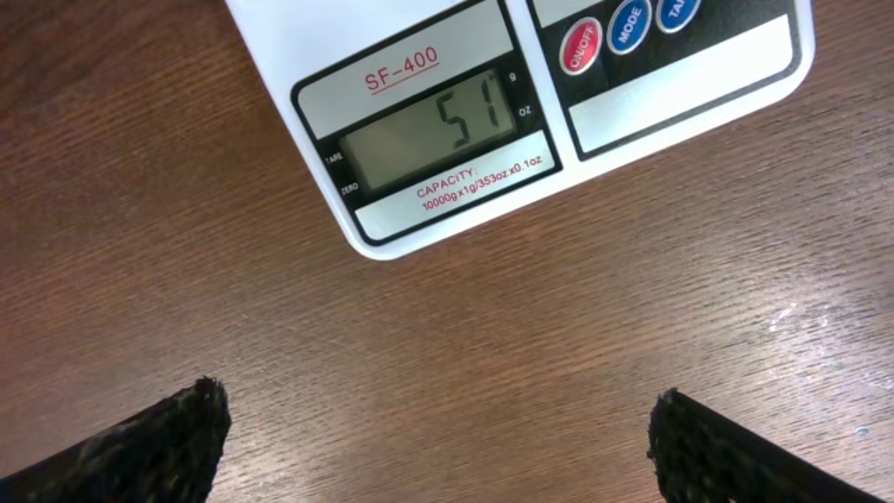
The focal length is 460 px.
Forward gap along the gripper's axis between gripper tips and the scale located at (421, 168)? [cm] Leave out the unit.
7.0

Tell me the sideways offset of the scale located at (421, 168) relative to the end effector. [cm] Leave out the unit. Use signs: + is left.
+0.8

